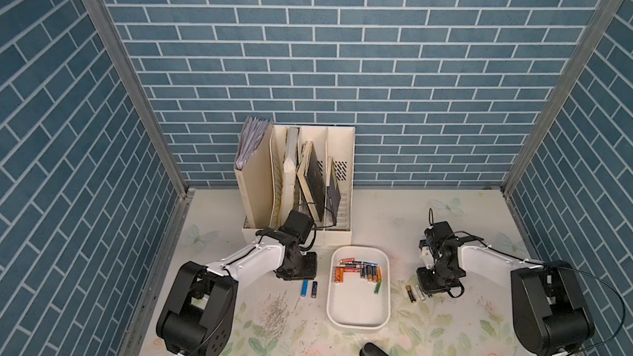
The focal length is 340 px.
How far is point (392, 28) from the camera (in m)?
0.848
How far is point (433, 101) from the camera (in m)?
1.009
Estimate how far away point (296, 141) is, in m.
0.981
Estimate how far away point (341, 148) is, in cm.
107.2
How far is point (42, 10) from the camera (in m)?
0.678
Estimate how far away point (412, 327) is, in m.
0.909
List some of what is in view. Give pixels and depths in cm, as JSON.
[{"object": "beige file organizer rack", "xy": [308, 171], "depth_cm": 97.4}, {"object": "dark small notebook", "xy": [335, 195], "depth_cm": 118.8}, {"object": "black framed tablet board", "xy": [313, 182], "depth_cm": 102.3}, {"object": "purple paper stack folder", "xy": [254, 131], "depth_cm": 95.8}, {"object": "white plastic storage tray", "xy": [361, 307], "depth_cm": 94.6}]
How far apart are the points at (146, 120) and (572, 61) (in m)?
1.210
